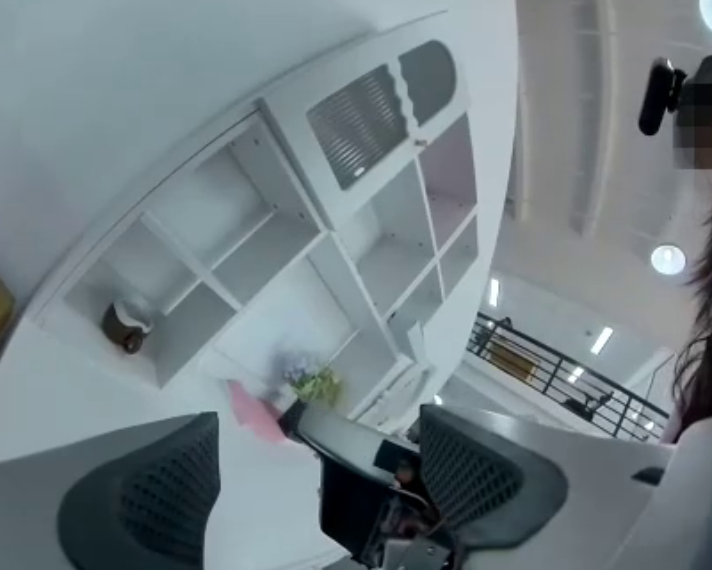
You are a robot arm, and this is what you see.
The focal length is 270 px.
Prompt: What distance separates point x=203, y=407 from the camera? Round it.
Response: Around 58 cm

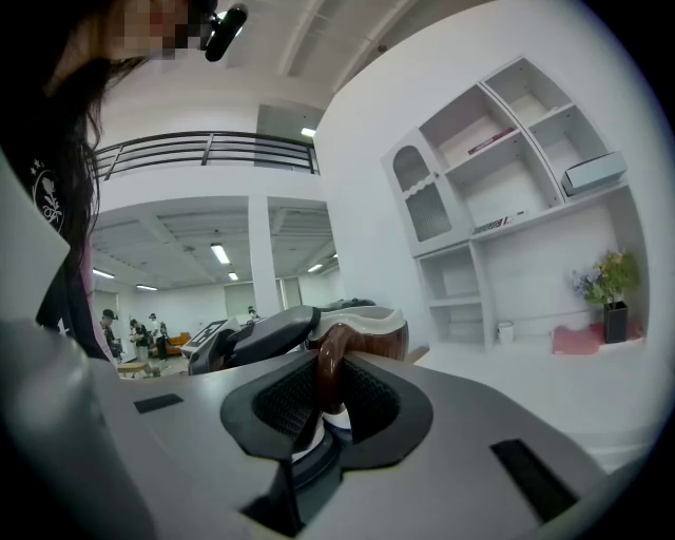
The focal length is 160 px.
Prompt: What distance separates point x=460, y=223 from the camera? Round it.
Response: Around 57 cm

